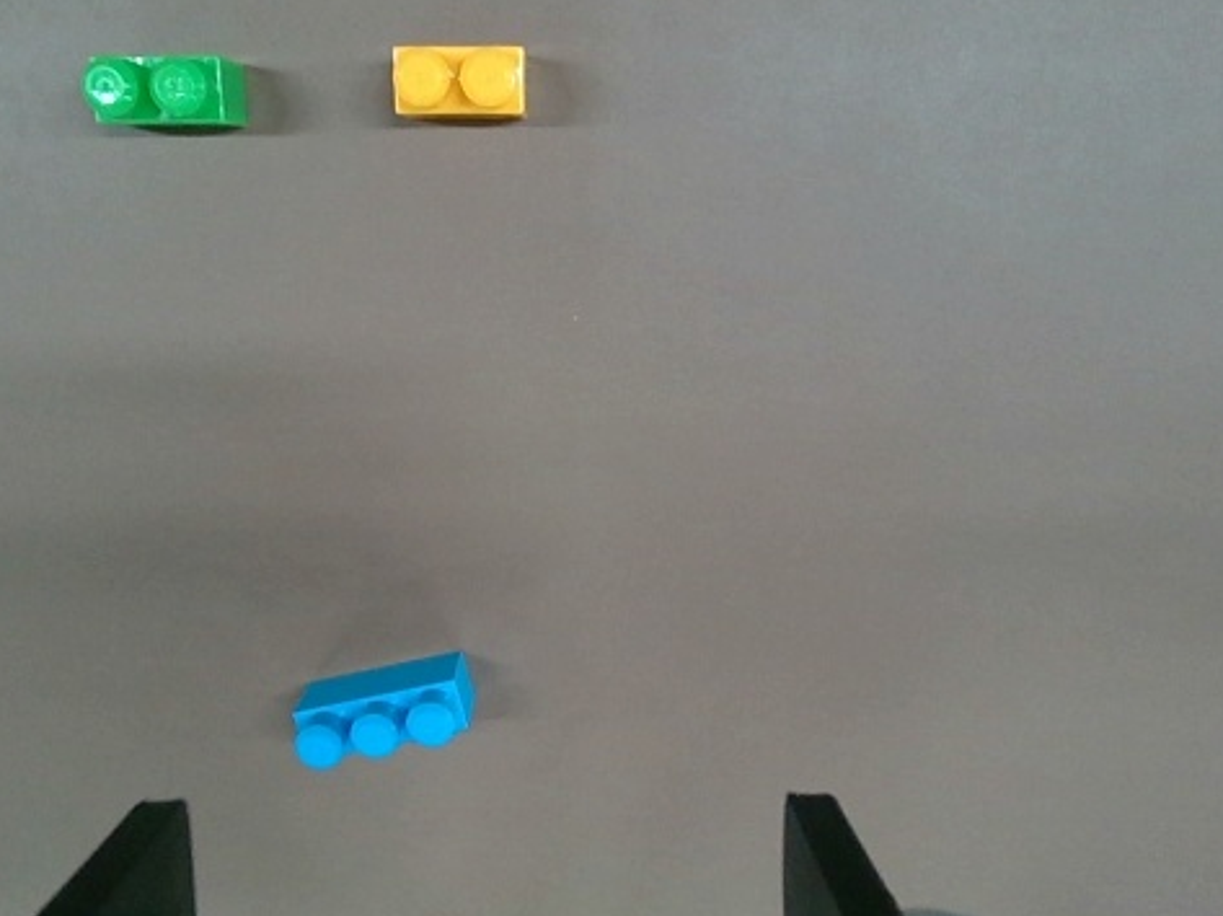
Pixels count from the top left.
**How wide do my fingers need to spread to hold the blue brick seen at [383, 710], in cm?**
5.0 cm

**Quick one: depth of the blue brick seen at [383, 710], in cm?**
56.7 cm

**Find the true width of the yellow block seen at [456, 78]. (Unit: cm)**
3.2 cm

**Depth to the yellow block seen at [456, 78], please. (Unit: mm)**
477 mm

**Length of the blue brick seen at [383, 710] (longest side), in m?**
0.101 m

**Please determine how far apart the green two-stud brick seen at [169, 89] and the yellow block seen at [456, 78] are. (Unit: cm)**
13.5 cm

